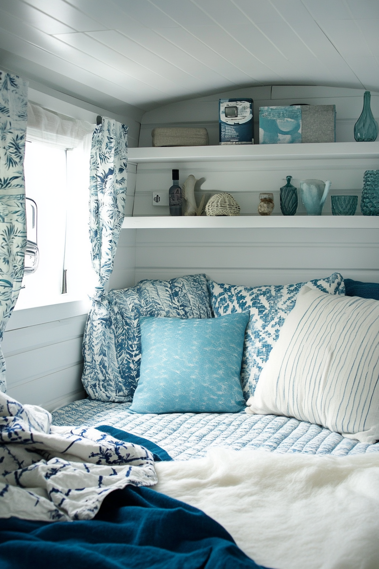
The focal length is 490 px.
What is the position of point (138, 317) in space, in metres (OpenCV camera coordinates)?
(-0.26, 0.17, 2.59)

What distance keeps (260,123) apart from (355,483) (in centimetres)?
188

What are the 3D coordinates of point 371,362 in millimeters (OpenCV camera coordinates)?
(728, 310, 1979)

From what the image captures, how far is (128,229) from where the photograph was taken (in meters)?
3.00

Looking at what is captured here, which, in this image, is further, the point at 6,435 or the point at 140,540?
the point at 6,435

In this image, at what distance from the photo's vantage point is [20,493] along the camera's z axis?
3.89 ft

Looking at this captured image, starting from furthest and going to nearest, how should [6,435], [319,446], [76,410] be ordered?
[76,410], [319,446], [6,435]

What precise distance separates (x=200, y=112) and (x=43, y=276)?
131cm

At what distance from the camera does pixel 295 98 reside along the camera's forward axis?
2723 mm

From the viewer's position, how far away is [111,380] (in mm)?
2496

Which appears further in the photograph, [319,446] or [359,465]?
[319,446]

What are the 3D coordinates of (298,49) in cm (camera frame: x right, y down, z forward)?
(45, -98, 206)

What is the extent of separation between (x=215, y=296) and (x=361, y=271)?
80cm

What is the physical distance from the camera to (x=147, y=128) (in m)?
3.02

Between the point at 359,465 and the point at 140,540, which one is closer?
the point at 140,540

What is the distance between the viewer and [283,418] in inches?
85.5

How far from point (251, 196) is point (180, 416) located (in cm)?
133

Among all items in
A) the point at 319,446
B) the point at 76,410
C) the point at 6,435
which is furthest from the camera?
the point at 76,410

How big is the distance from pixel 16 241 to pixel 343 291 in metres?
1.54

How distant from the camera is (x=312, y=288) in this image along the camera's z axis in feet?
8.01

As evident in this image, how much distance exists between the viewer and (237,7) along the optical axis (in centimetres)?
162

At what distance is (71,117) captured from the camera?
92.8 inches

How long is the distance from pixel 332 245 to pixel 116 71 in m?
1.43
